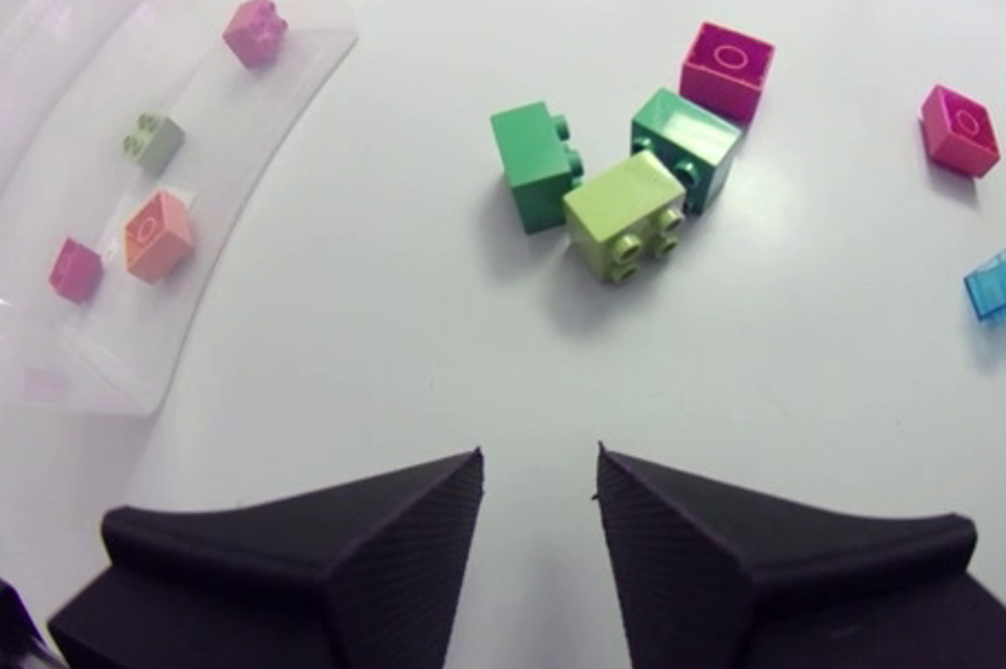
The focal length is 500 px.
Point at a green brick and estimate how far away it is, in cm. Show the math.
Location: (542, 161)
Opposite edges: (507, 175), (577, 155)
Size in the image = √((577 − 507)² + (175 − 155)²) = 73 px
Real size ≈ 2.2 cm
Distance from the camera = focal length × real size / size in the image = 500 × 2.2 / 73 = 15.1 cm
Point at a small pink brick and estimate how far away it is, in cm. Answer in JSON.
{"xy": [727, 58], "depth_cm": 16.7}
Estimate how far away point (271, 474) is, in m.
0.162
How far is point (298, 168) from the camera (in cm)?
20.1
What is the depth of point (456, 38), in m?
0.211
